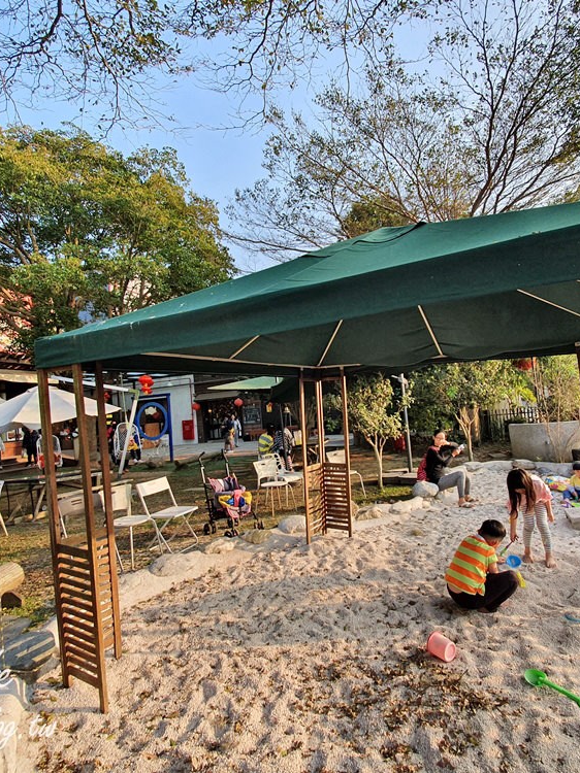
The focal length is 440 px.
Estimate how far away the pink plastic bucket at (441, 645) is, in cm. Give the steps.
Opposite edges: (427, 638), (456, 657)
Physical span: about 22.5 cm
Apparent span = sqrt((456 - 427)^2 + (657 - 638)^2) = 35 px
Distance from the camera = focal length * physical span / apparent span = 440 * 22.5 / 35 = 282.9 cm
